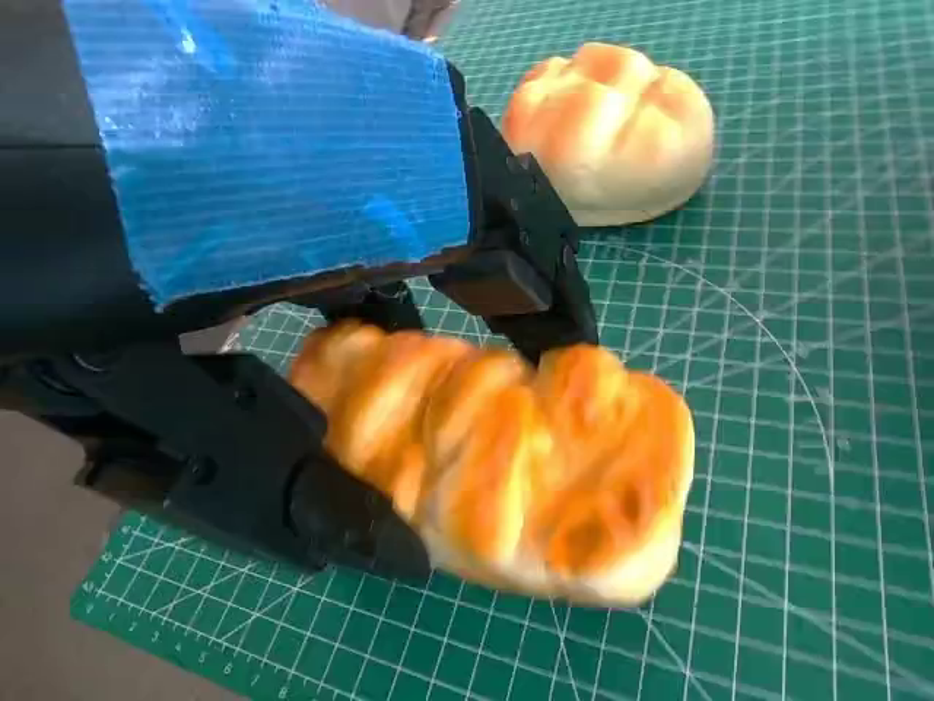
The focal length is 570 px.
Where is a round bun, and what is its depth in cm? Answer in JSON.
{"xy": [615, 124], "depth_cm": 18.5}
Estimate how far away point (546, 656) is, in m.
0.136
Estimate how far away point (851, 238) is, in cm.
18.2
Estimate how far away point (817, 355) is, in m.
0.162
